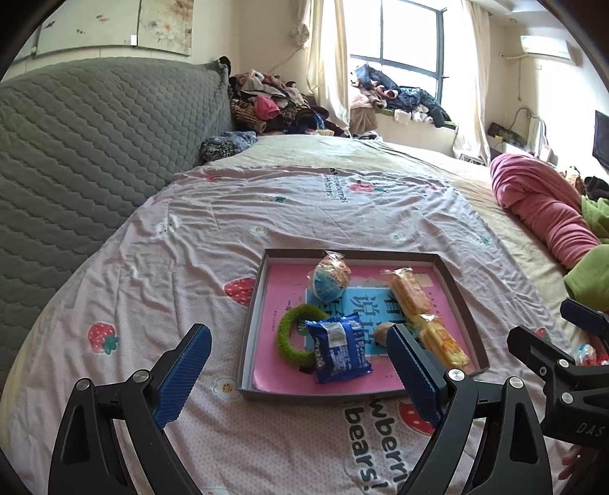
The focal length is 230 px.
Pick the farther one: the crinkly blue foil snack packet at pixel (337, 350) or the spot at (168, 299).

the spot at (168, 299)

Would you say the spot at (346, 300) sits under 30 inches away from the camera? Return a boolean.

true

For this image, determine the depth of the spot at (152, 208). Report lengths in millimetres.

518 millimetres

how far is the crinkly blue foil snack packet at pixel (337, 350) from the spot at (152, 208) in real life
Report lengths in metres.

0.562 metres

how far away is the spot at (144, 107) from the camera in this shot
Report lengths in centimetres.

57.1 centimetres

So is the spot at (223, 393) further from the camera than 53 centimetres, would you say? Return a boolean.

false

